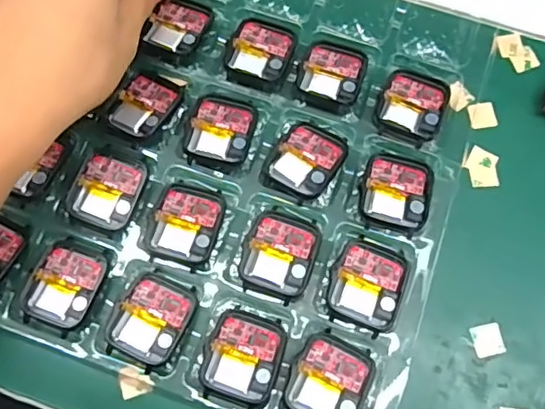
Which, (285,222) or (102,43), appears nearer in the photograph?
(102,43)

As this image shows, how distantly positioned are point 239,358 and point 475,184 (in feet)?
0.542

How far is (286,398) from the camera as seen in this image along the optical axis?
0.938 feet

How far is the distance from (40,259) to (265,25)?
0.627 ft

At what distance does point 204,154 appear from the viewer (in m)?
0.322

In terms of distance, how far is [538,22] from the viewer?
0.365 m

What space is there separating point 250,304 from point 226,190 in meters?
0.065

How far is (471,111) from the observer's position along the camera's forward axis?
1.120 feet

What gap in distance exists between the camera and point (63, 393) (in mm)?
299

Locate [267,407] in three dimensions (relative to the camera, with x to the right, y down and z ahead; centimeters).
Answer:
(-0.3, 10.0, 28.3)

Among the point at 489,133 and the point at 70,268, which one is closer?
the point at 70,268

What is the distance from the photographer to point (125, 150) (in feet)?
1.075

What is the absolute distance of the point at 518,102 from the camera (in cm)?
34.2

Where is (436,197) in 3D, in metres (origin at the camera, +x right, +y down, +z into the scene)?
(0.090, -0.004, 0.315)

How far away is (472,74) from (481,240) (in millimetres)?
98

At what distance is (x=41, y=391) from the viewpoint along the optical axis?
11.86 inches

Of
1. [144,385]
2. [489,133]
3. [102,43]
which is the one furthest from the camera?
[489,133]

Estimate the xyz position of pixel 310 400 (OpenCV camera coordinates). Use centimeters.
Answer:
(1.9, 9.7, 28.6)

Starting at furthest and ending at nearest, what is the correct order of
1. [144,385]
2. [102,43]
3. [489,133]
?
[489,133] > [144,385] > [102,43]

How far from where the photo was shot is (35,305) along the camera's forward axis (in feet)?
0.989

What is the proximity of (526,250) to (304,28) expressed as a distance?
0.182 meters

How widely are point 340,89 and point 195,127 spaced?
0.289 feet

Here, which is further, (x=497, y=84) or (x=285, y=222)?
(x=497, y=84)
